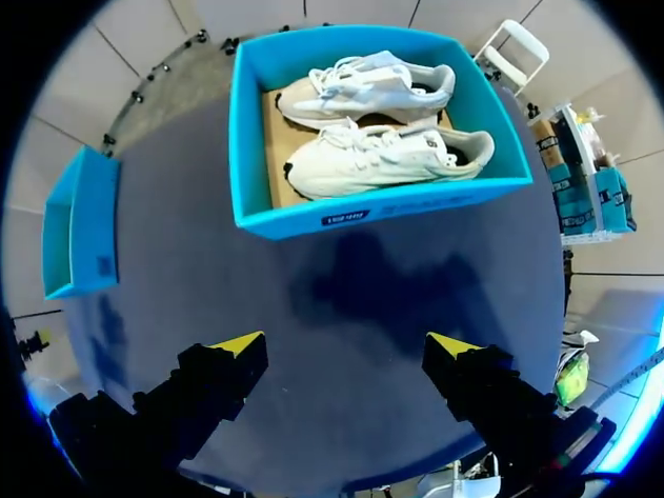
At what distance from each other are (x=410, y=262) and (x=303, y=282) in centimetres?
16.9

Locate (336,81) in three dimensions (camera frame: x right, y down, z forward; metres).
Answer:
(0.001, -0.234, 0.245)

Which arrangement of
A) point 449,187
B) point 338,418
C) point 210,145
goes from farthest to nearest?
point 210,145 > point 338,418 > point 449,187

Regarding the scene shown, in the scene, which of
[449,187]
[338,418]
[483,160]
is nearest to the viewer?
[449,187]

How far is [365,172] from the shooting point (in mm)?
254

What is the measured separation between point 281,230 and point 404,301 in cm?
21.6

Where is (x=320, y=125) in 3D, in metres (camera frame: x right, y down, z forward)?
(-0.021, -0.195, 0.313)

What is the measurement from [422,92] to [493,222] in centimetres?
27.5

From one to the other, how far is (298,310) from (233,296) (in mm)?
109

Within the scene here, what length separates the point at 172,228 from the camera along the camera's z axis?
1.075 ft

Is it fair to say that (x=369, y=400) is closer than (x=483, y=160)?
No

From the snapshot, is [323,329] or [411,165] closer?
[411,165]

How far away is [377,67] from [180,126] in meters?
0.402

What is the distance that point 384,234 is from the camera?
0.334 m

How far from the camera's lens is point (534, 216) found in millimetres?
344

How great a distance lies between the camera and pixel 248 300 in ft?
1.065

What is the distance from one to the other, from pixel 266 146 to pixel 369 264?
0.842 ft

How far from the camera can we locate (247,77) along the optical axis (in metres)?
0.243

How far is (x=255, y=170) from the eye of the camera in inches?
10.19

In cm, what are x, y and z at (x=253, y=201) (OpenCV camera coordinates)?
(-8.8, -5.2, 23.1)

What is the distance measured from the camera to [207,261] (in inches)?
12.85

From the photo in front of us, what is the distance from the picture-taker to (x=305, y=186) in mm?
278
